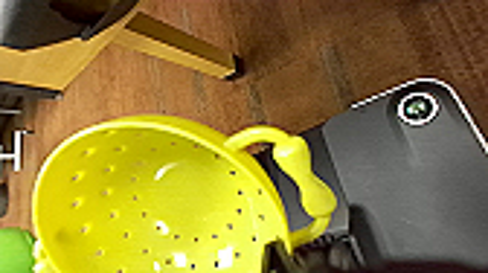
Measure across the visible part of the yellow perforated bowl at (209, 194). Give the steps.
True size ≈ 16.8 cm
Edge pixels: (36, 194), (329, 194)
Size in the image = 329 − 36 = 293 px
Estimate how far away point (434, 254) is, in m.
0.408
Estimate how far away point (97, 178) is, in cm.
15.8
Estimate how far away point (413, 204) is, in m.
0.432
